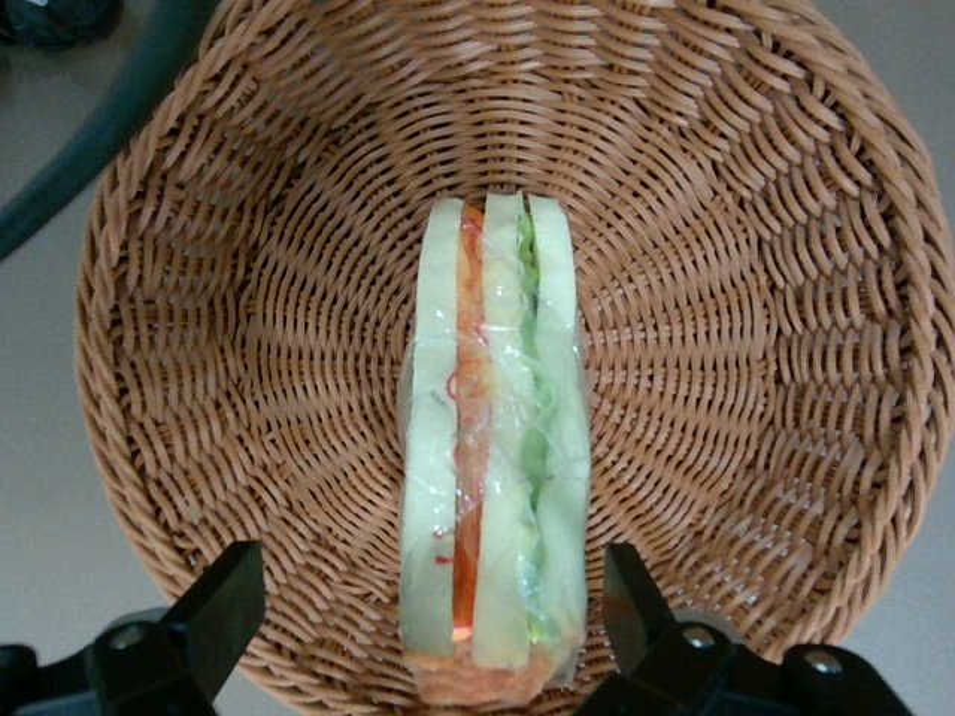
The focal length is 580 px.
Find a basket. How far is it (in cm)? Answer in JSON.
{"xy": [740, 178], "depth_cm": 21.0}
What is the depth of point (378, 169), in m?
0.225
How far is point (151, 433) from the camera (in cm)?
21.6
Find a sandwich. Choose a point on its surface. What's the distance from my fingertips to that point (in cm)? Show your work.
Where the fingertips would meet: at (438, 551), depth ≈ 16.3 cm
Sandwich: at (496, 439), depth ≈ 14.8 cm
Ahead = object depth − fingertip depth = 14.8 − 16.3 = -1.5 cm
Right of the fingertips ≈ 1.6 cm
Down from the fingertips ≈ -3.4 cm
Distance = √(ahead² + right² + down²) = √((-1.5)² + 1.6² + (-3.4)²) = 4.0 cm
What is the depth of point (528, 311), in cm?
17.3
